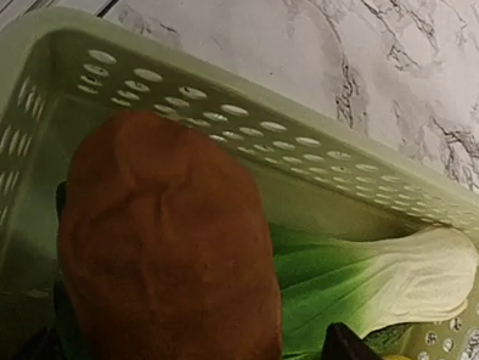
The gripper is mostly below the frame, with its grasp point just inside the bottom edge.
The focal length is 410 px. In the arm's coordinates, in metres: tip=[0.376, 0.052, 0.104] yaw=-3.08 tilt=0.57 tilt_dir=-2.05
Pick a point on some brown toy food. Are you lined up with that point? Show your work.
Brown toy food: at (169, 286)
Going straight down, the gripper lands at: (192, 349)
Offset right in the picture ≈ -0.006 m
Offset up in the picture ≈ 0.017 m
Picture right, in the arm's axes = (cos(yaw), sin(yaw)) = (cos(-3.08), sin(-3.08)) = (-0.998, -0.062)
Picture up, in the arm's axes = (-sin(yaw), cos(yaw)) = (0.062, -0.998)
Move = offset right × picture right + offset up × picture up = -0.006 × (-0.998, -0.062) + 0.017 × (0.062, -0.998) = (0.007, -0.017) m
New position = tip + move = (0.376, 0.052) + (0.007, -0.017) = (0.383, 0.035) m
Distance to move = √(0.007² + (-0.017)²) = 0.018 m
Lined up (within 0.02 m)? 0.018 < 0.02, so yes
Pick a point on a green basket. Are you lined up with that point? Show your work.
Green basket: at (145, 85)
Going straight down, the gripper lands at: (192, 349)
Offset right in the picture ≈ -0.003 m
Offset up in the picture ≈ 0.072 m
Picture right, in the arm's axes = (cos(yaw), sin(yaw)) = (cos(-3.08), sin(-3.08)) = (-0.998, -0.062)
Picture up, in the arm's axes = (-sin(yaw), cos(yaw)) = (0.062, -0.998)
Move = offset right × picture right + offset up × picture up = -0.003 × (-0.998, -0.062) + 0.072 × (0.062, -0.998) = (0.007, -0.072) m
New position = tip + move = (0.376, 0.052) + (0.007, -0.072) = (0.383, -0.020) m
Distance to move = √(0.007² + (-0.072)²) = 0.072 m
Lined up (within 0.02 m)? 0.072 ≥ 0.02, so no
